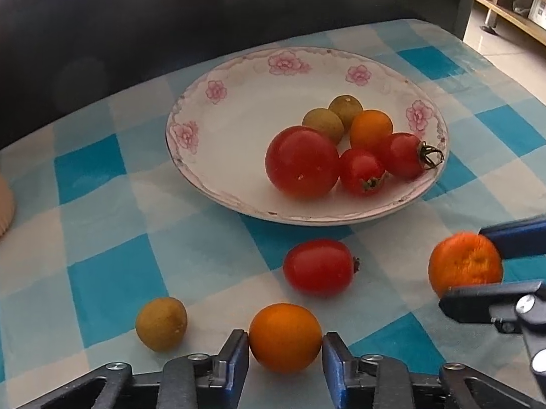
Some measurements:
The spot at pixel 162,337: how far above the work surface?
1.8 cm

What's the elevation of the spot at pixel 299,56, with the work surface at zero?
2.6 cm

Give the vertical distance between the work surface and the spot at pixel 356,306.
0.0 cm

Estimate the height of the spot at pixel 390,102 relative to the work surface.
1.5 cm

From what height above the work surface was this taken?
18.1 cm

